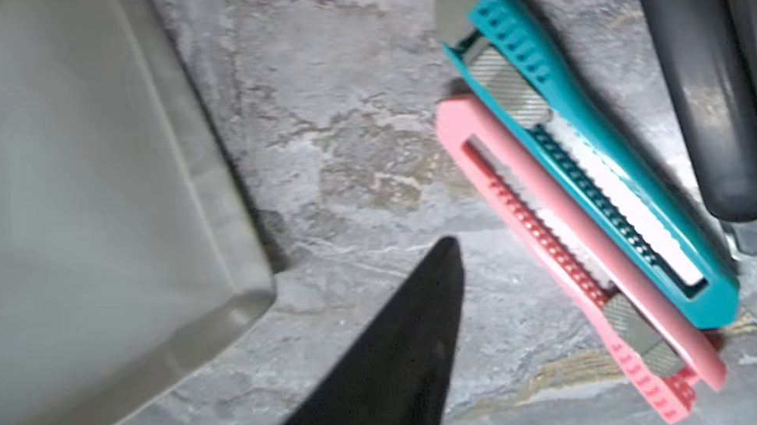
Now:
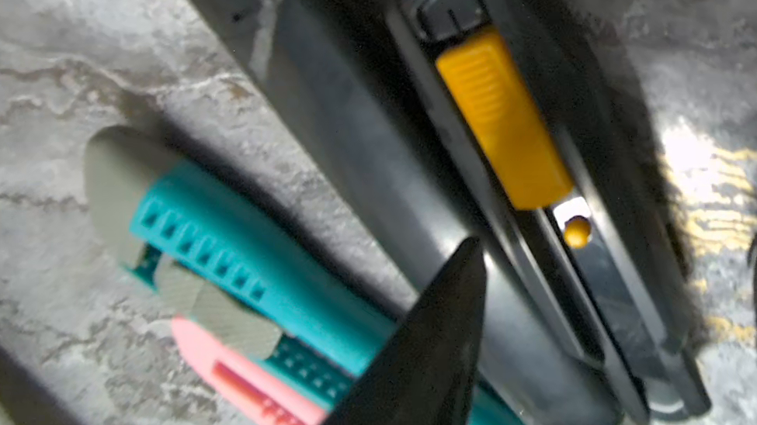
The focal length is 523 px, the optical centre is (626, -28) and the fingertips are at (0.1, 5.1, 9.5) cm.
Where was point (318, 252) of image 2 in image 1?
[572, 66]
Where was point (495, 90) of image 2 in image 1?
out of view
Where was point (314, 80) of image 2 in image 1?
out of view
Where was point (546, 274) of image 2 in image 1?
out of view
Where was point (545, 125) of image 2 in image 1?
out of view
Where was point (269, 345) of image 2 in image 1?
[537, 118]
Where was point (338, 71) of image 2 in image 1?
out of view
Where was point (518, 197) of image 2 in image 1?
out of view
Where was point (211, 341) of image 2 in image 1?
[477, 117]
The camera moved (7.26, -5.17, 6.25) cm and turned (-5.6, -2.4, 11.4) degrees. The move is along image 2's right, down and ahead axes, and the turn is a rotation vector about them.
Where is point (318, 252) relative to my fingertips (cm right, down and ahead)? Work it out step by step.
In image 1: (572, 66)
Lens distortion: small
Corrected for the turn = (572, 66) rotated by (5.6, 2.4, -11.4) degrees = (609, 21)
Parallax in x = 609 - 318 = 291 px
Pixels from centre = 609 - 626 = -17 px
Depth = (focal length * move right - pixels from centre * move ahead) / parallax = (523 * 7.26 - (-17) * 6.25) / 291 = (3796.98 - (-106.25)) / 291 = 3903.23 / 291 = 13.4 cm
Right of the camera ≈ -7.9 cm
Down from the camera ≈ 6.7 cm
Offset = (right, down, depth) - fingertips = (-7.9, 6.7, 13.4) - (0.1, 5.1, 9.5) = (-8.0, 1.6, 3.9) cm
Between the fingers? no
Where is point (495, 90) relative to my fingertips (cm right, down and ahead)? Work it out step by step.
In image 1: out of view, so can't triangulate
Depth ≈ 9.1 cm
Right of the camera ≈ -2.3 cm
Down from the camera ≈ 1.9 cm
Offset = (right, down, depth) - fingertips = (-2.3, 1.9, 9.1) - (0.1, 5.1, 9.5) = (-2.4, -3.2, -0.4) cm
Between the fingers? no
